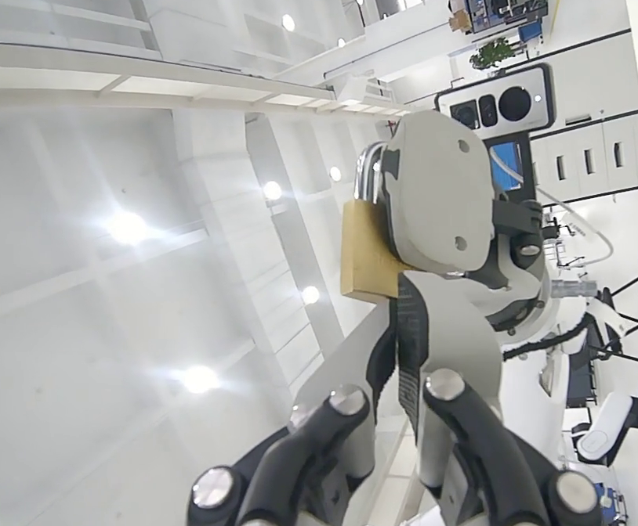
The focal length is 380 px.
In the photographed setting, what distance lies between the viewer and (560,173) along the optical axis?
159.2cm

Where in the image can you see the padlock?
(364,252)

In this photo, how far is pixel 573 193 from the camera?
1.580 m

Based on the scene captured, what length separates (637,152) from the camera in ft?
4.729

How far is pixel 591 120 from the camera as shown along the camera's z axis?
1.506 m

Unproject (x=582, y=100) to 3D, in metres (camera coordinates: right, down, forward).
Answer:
(1.172, -0.741, 1.508)

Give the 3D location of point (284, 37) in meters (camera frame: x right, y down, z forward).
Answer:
(-0.399, -2.970, 5.157)

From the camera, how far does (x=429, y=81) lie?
237.81 inches

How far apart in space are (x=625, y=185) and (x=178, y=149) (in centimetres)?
389.1

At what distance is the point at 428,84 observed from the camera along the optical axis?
6.073 meters

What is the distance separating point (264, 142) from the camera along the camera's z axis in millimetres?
4752

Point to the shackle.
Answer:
(367, 169)

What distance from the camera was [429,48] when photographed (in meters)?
5.167
